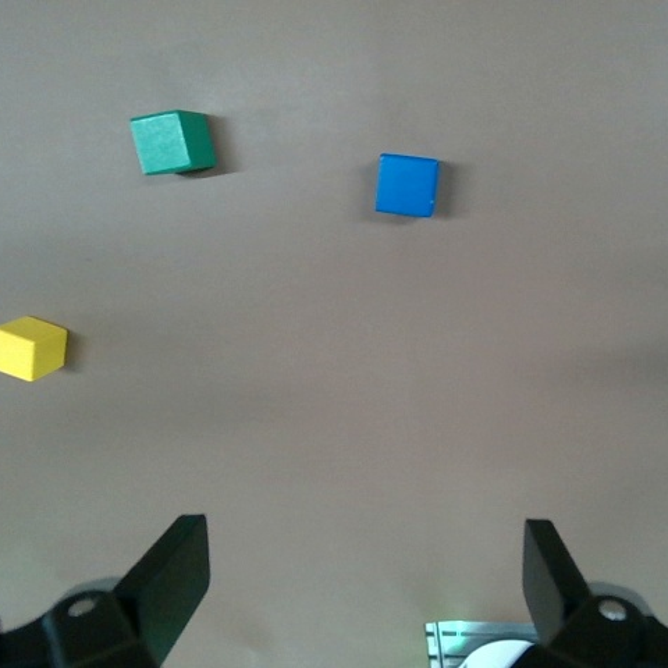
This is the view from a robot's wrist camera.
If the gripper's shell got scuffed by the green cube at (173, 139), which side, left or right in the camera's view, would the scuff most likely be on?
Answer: Left.
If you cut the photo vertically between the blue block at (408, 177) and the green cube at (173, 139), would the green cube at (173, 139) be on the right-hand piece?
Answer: No.
